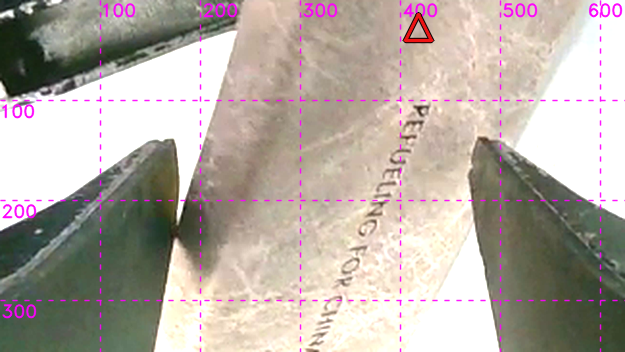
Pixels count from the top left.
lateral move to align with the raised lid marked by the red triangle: right 16 millimeters
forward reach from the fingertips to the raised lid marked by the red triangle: 5 millimeters
